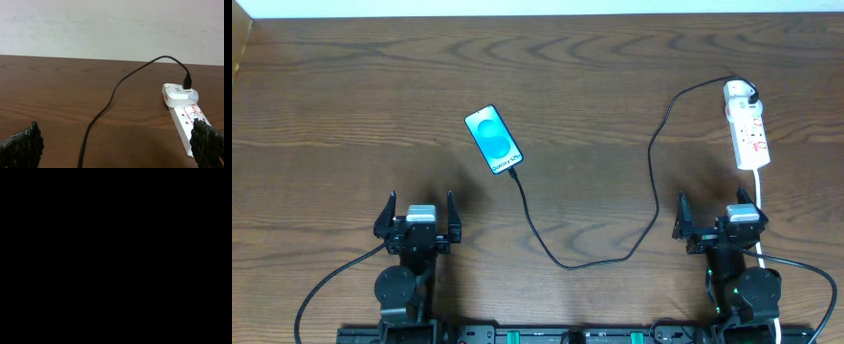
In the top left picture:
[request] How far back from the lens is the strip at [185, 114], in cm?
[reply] 31.2cm
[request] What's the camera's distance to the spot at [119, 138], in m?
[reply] 0.290m
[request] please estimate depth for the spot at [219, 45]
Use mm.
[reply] 565mm
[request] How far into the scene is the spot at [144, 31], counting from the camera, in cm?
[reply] 55.6cm
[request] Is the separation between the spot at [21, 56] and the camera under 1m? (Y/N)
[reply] Y
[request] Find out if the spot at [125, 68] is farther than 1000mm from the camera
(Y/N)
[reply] N
